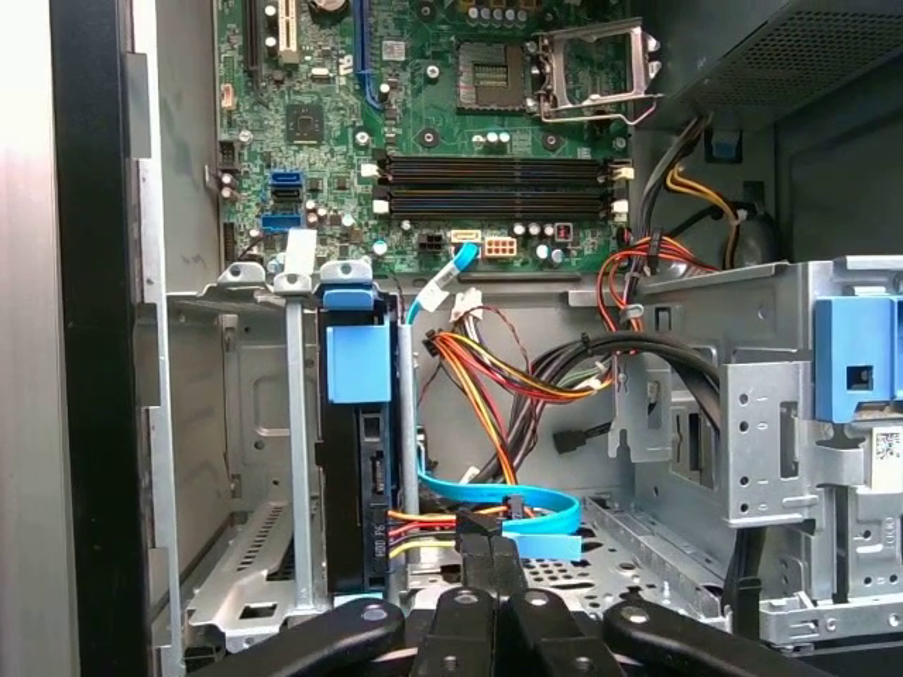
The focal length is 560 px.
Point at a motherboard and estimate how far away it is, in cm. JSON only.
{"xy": [381, 126], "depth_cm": 32.6}
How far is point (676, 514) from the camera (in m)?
0.305
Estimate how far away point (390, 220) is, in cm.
32.7
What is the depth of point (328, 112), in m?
0.322
